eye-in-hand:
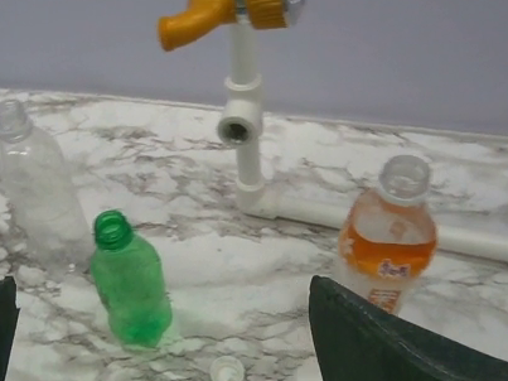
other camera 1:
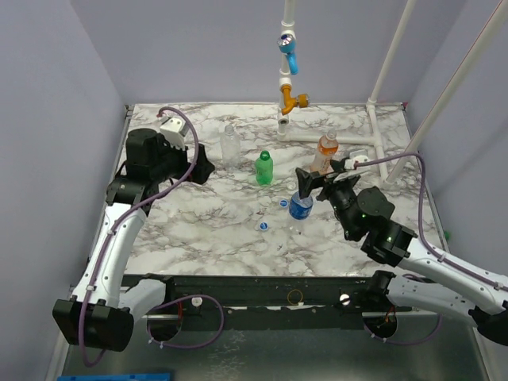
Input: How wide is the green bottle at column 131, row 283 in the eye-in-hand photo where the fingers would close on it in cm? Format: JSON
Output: {"value_cm": 5.7}
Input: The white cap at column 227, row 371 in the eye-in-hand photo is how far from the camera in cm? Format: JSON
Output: {"value_cm": 45.4}
